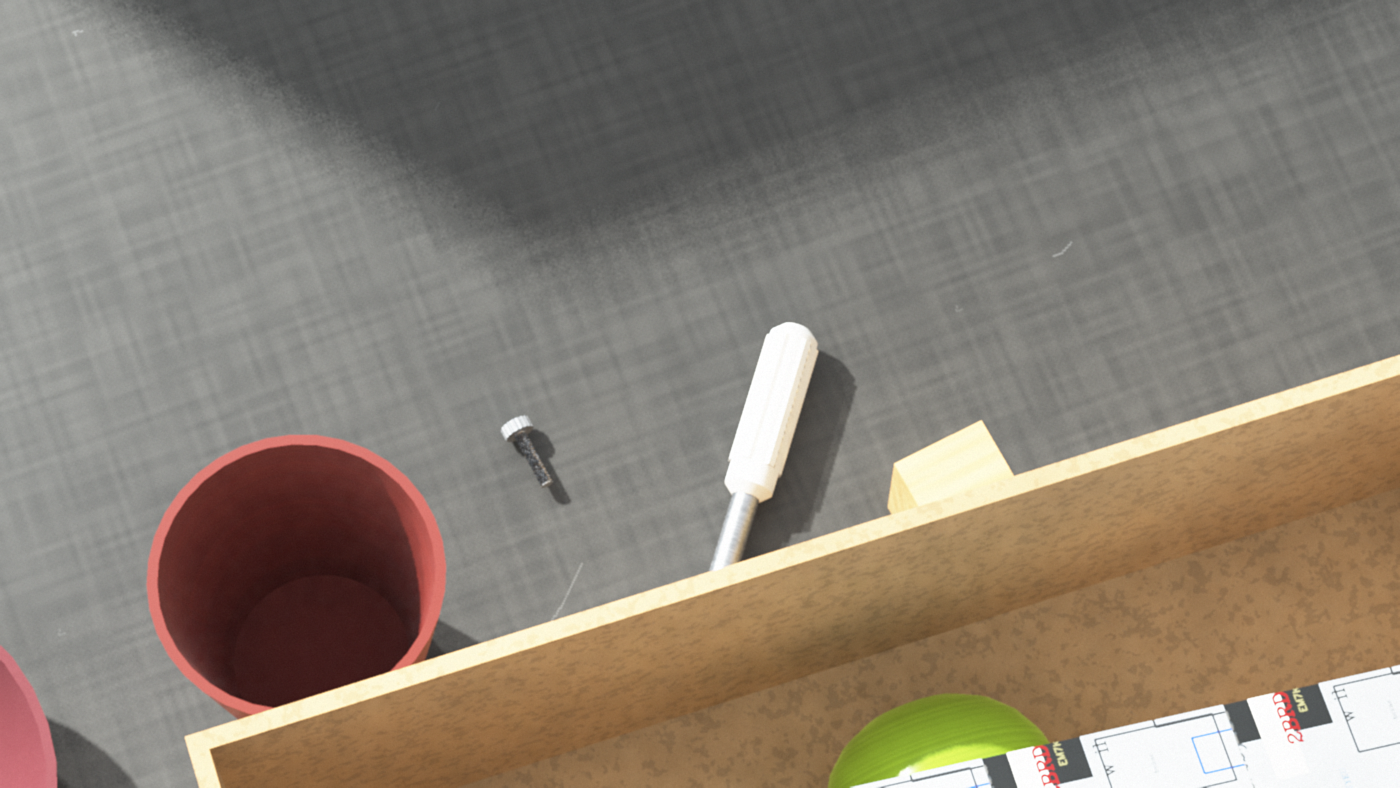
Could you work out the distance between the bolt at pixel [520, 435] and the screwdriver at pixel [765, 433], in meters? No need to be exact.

0.08 m

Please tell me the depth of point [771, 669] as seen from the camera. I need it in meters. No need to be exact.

1.17 m

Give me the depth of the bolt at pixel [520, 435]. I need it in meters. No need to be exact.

1.22 m

